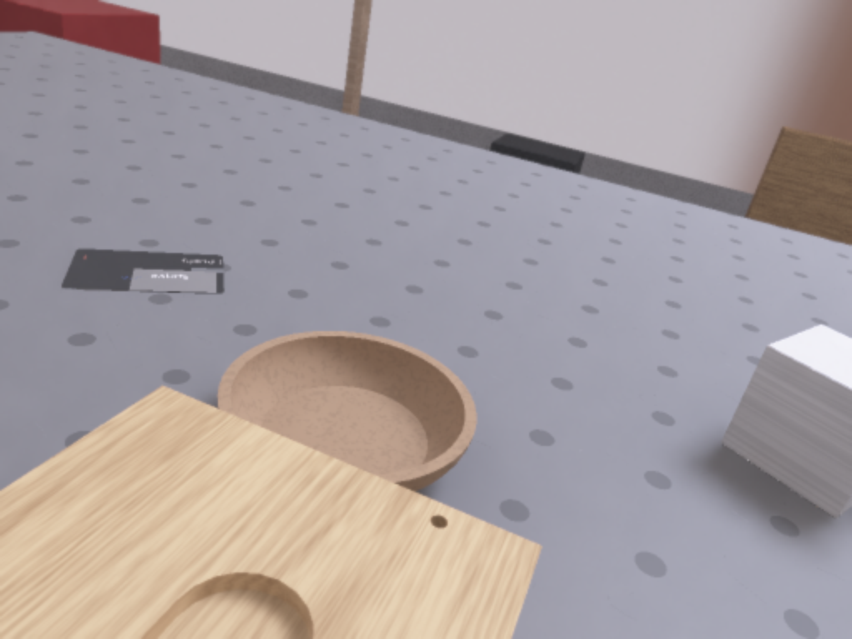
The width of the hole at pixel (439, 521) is 0.2 in.
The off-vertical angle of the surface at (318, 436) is 90°.
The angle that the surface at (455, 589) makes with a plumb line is 90°.
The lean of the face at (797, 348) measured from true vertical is 90°.
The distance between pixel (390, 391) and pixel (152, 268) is 7.2 in.
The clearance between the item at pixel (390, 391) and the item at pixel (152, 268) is 3.8 in.
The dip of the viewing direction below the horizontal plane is 27°.
